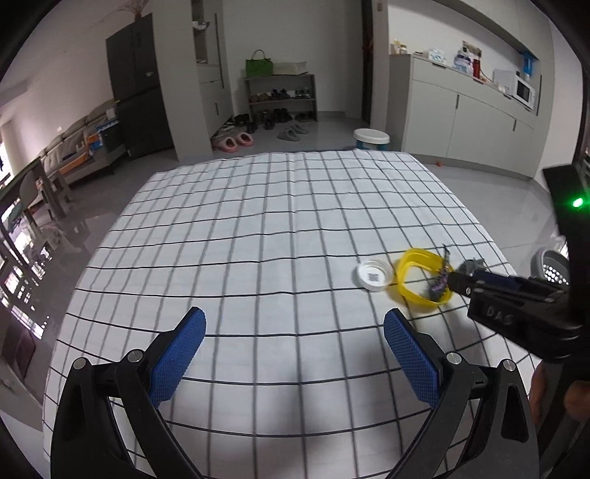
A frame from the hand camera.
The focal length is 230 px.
The checked tablecloth located at (258, 220) — depth? [m] Digits only.
0.317
If I drew a straight line from the checked tablecloth located at (258, 220) to the spot at (145, 234), how long would it be? [m] Digits only.
0.197
What's the depth to the bowl located at (417, 254)? [m] Digits only.
0.242
How far into the scene is the spot at (473, 307), counting from the camera? [m] Digits only.
0.106
Which is farther from the spot the photo was taken from, the spot at (296, 95) or the spot at (145, 234)?
spot at (296, 95)
What distance is the spot at (484, 187) from the camera at? [m] Digits only.
1.254
What's the z-distance of the spot at (224, 293) from the camera? [m] Digits only.
0.232
Compute the depth of the spot at (438, 303) in camera coordinates. [m] Digits only.
0.192
